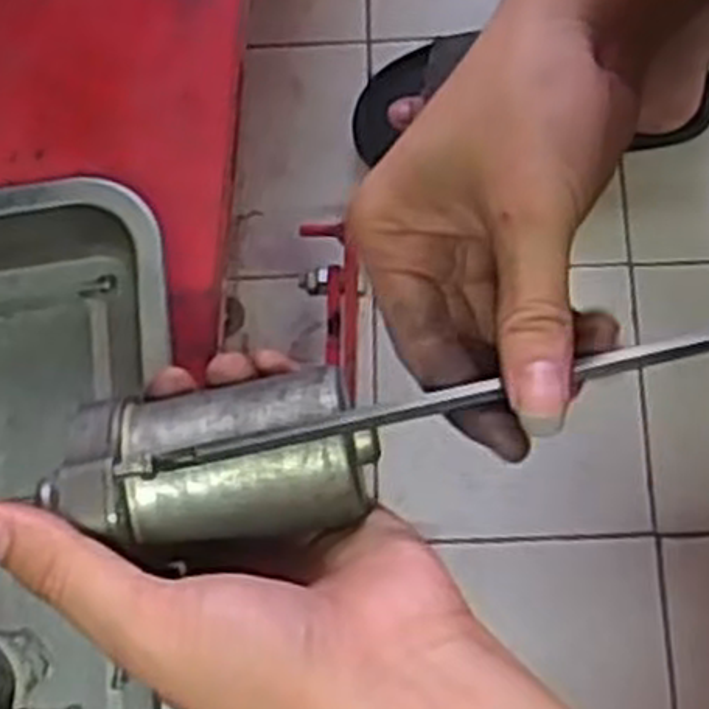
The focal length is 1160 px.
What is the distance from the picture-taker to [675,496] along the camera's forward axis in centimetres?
84.6

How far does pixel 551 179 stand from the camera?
0.329 metres

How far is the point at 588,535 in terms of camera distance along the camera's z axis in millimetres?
849

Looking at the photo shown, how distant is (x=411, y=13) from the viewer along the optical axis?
0.929m

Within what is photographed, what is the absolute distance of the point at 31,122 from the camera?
1.963 feet

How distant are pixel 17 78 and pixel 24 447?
0.630ft

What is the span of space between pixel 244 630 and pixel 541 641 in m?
0.568

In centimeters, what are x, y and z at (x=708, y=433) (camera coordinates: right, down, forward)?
(25.9, 5.5, 85.0)

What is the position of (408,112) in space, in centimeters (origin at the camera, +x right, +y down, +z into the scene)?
(4.1, -18.2, 85.3)

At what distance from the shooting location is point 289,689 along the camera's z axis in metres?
0.317

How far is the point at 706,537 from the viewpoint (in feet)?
2.744

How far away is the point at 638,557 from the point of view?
0.842m

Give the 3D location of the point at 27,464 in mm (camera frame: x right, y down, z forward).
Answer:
(-151, 48, 568)

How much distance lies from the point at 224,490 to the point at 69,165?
0.284 m

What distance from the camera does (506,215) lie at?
0.331m
